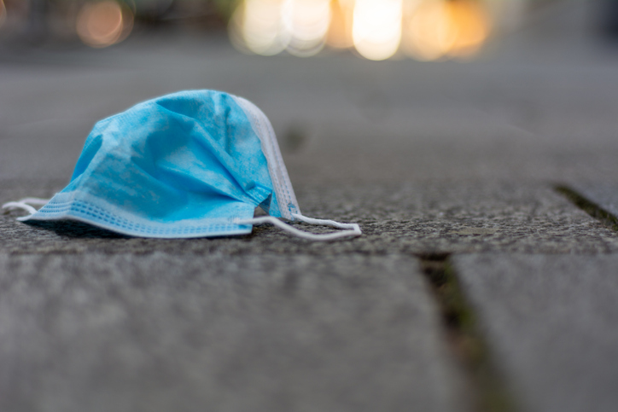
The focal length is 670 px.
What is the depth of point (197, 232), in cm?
41.6
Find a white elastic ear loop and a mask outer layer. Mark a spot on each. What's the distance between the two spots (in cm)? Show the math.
White elastic ear loop: pixel (308, 220), depth ≈ 44.9 cm
Mask outer layer: pixel (177, 170), depth ≈ 44.8 cm
Offset across the image ≈ 9.4 cm
Depth offset = 44.9 - 44.8 = 0.1 cm
Total distance = sqrt(offset across the image^2 + depth offset^2) = sqrt(9.4^2 + 0.1^2) = 9.4 cm
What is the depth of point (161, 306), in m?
0.336
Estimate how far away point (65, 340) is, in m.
0.314
